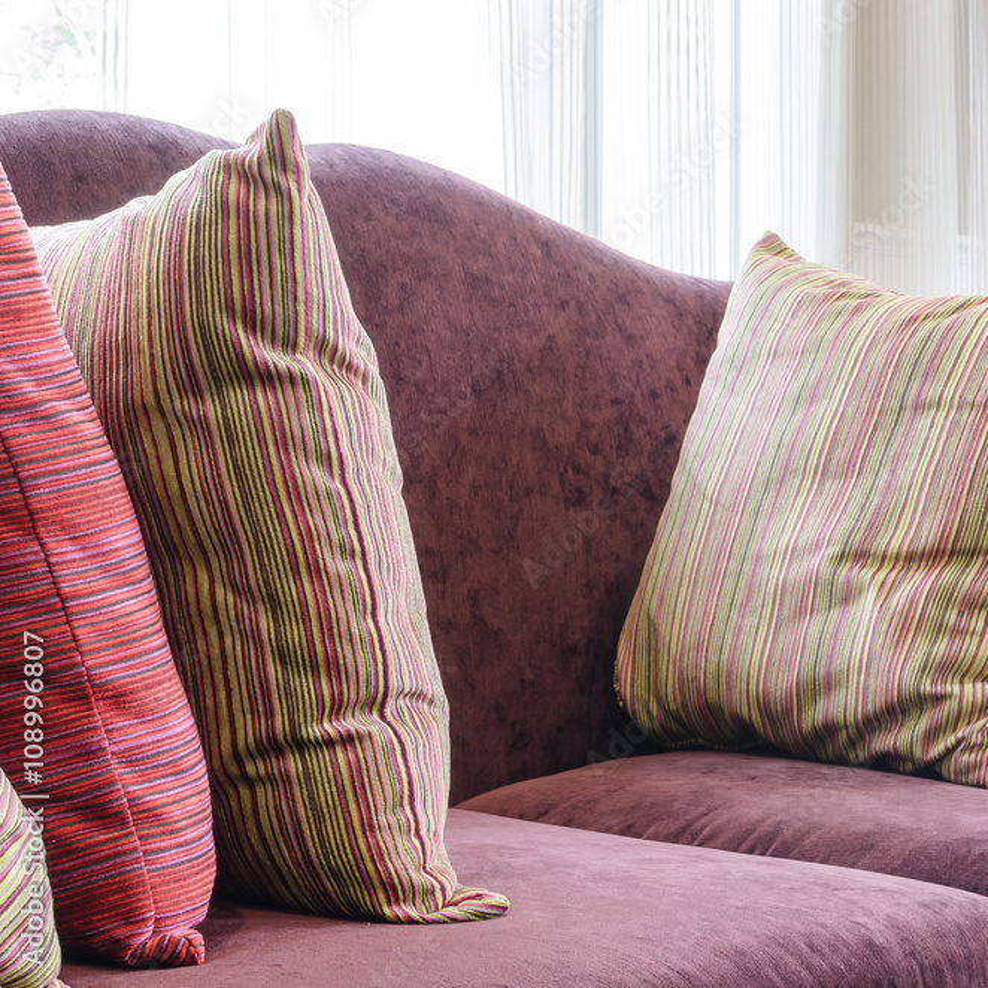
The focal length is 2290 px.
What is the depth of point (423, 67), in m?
2.137
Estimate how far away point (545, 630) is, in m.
1.828
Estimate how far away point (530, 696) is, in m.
1.816
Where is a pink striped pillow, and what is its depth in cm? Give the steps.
Position in the image: (270, 529)
Edges: (181, 176), (372, 917)
Apparent size = √((372 - 181)² + (917 - 176)²) = 765 px
Real size ≈ 48.4 cm
Depth = focal length × real size / apparent size = 2290 × 48.4 / 765 = 144.9 cm
